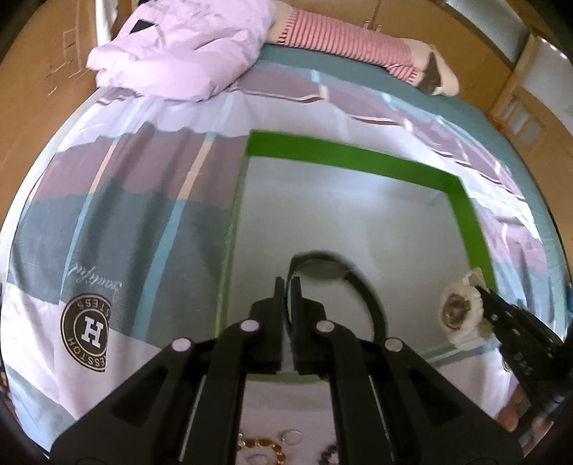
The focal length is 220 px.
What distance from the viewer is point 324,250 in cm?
22.2

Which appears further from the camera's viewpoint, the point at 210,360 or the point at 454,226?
the point at 454,226

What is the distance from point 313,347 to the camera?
7.0 centimetres

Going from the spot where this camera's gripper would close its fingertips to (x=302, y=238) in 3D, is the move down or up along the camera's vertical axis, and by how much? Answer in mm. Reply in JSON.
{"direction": "up", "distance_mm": 24}

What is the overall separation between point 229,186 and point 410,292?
0.239 meters

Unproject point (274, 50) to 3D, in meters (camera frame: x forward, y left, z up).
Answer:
(0.546, 0.038, 0.576)

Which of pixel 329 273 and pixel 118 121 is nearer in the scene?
pixel 329 273

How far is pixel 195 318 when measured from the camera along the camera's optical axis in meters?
0.170

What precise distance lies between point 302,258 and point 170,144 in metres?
0.236

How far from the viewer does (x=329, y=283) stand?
0.669 ft

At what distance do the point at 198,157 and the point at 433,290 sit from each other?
1.110 feet

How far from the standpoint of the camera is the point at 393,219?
0.841 feet

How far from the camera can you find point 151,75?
0.253 metres

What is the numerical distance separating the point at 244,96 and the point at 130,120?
217mm

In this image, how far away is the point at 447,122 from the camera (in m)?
0.465

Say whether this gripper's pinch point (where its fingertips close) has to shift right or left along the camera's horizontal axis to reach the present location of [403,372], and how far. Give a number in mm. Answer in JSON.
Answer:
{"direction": "right", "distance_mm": 36}

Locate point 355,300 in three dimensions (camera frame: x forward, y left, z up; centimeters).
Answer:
(19.6, -6.7, -7.0)

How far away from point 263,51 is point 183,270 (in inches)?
26.74

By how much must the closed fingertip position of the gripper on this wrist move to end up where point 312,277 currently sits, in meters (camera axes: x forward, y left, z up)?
(0.074, -0.025, -0.013)

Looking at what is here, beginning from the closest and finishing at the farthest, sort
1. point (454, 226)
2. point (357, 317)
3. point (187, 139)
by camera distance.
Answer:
point (357, 317) < point (454, 226) < point (187, 139)

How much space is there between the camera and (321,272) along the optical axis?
20.9 centimetres

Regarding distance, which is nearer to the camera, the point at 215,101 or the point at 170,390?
the point at 170,390

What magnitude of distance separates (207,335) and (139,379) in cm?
13.1

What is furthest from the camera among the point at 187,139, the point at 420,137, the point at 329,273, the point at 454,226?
the point at 420,137

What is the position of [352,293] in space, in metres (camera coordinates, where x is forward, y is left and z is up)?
(0.200, -0.064, -0.064)

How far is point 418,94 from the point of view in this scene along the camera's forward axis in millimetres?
581

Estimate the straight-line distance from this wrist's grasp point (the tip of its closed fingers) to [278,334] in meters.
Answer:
0.056
